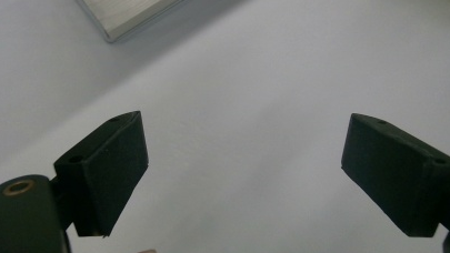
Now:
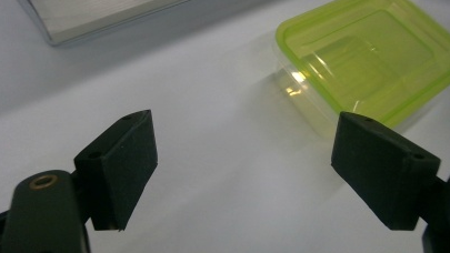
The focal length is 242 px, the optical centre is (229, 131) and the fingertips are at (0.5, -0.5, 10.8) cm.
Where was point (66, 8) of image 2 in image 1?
[116, 6]
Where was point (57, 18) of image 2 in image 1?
[110, 16]
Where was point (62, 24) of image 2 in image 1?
[115, 21]
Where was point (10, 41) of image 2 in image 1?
[77, 45]
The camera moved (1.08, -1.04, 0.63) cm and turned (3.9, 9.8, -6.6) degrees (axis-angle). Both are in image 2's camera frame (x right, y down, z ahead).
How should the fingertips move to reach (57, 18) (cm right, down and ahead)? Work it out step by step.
Same point in image 1: (110, 16)
Lens distortion: small, but there's too little parallax to triangulate reliably
Depth by eye ≈ 20.5 cm
Right of the camera ≈ -14.7 cm
Down from the camera ≈ -9.7 cm
Offset = (right, down, depth) - fingertips = (-14.7, -9.7, 20.5) - (0.5, -0.5, 10.8) = (-15.2, -9.2, 9.7) cm
Between the fingers? no
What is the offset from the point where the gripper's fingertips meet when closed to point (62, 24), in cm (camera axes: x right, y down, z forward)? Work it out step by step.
Same point in image 1: (115, 21)
Lens distortion: small, but there's too little parallax to triangulate reliably
Depth by eye ≈ 20.4 cm
Right of the camera = (x - centre x) × depth / focal length = (62 - 229) × 20.4 / 242 = -14.1 cm
Down from the camera = (y - centre y) × depth / focal length = (24 - 131) × 20.4 / 242 = -9.0 cm
Offset = (right, down, depth) - fingertips = (-14.1, -9.0, 20.4) - (0.5, -0.5, 10.8) = (-14.6, -8.5, 9.6) cm
Between the fingers? no
